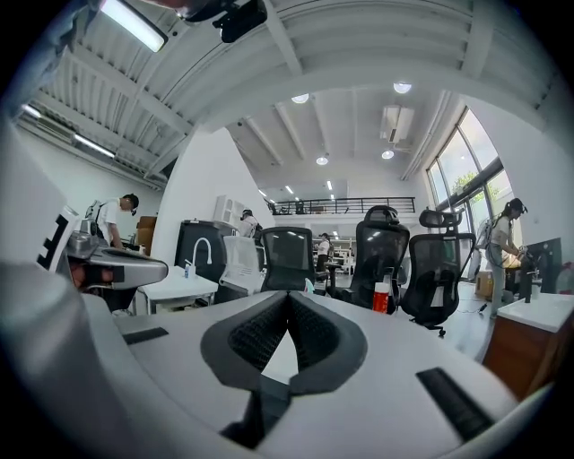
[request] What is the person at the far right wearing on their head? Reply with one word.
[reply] Cap
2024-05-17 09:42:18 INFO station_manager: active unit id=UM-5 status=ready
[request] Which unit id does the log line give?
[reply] The log line gives the unit id as UM-5.
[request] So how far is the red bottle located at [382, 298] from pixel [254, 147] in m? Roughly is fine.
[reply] around 7.1 metres
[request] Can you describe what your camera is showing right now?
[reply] I see a bright, white-walled workspace with office chairs, desks and a few people standing at work, with black gripper fingers in the foreground.
